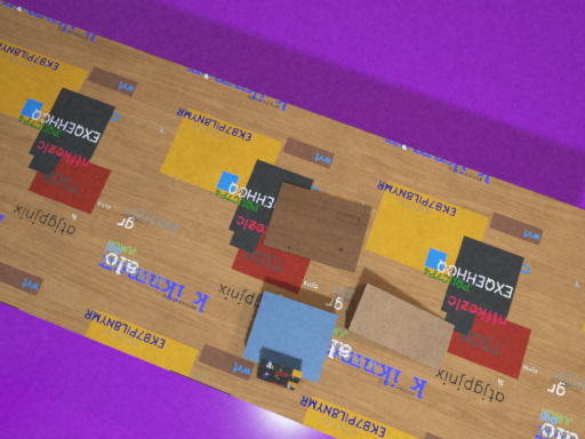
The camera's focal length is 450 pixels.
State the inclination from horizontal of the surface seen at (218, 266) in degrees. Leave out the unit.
0

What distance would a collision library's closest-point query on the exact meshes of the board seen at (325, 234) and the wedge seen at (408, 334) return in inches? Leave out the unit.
1

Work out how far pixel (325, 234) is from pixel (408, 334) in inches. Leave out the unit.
8

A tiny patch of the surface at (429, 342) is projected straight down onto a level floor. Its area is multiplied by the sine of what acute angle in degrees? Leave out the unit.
72

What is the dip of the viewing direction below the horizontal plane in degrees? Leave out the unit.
79

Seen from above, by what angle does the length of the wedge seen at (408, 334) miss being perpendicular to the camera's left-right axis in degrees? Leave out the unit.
67

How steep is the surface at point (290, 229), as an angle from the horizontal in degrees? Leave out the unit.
0

